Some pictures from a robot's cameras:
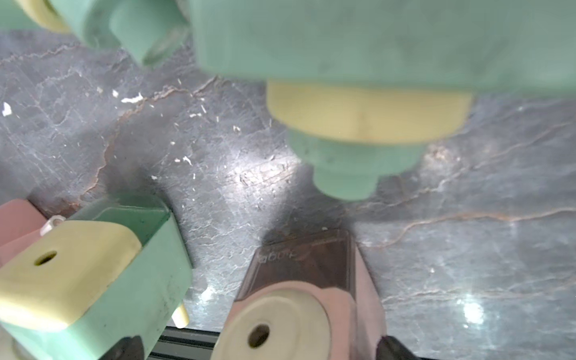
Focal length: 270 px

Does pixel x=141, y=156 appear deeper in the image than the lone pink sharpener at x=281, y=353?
Yep
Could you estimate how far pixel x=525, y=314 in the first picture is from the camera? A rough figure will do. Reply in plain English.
The distance between the lens and pixel x=525, y=314 in the first picture is 14 cm.
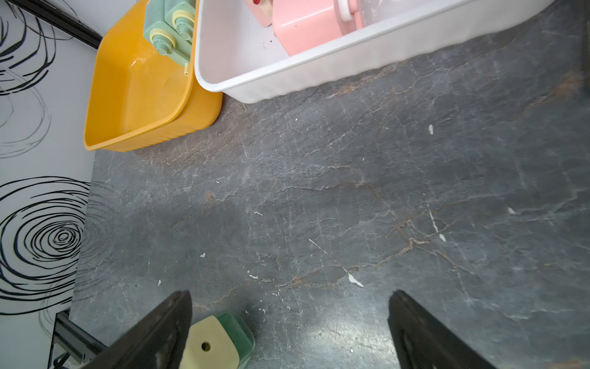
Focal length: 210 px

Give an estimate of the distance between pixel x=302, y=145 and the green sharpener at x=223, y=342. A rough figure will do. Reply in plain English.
The vector from pixel x=302, y=145 to the green sharpener at x=223, y=342 has a length of 22 cm.
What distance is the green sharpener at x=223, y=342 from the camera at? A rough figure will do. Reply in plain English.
From the viewpoint of this photo, the green sharpener at x=223, y=342 is 22 cm away.
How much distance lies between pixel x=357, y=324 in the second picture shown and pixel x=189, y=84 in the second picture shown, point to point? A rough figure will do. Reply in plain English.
The estimated distance from pixel x=189, y=84 in the second picture shown to pixel x=357, y=324 in the second picture shown is 32 cm.
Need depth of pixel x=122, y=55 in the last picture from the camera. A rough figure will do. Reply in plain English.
Looking through the camera, pixel x=122, y=55 in the last picture is about 47 cm away.
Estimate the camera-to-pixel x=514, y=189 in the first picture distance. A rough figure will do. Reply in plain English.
The depth of pixel x=514, y=189 in the first picture is 11 cm.
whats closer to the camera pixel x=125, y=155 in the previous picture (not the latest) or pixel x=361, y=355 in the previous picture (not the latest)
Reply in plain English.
From the camera's viewpoint, the closer of pixel x=125, y=155 in the previous picture (not the latest) and pixel x=361, y=355 in the previous picture (not the latest) is pixel x=361, y=355 in the previous picture (not the latest).
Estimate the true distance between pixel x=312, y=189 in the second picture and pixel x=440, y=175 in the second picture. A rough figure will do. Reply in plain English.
Measured in 3D, the distance from pixel x=312, y=189 in the second picture to pixel x=440, y=175 in the second picture is 12 cm.
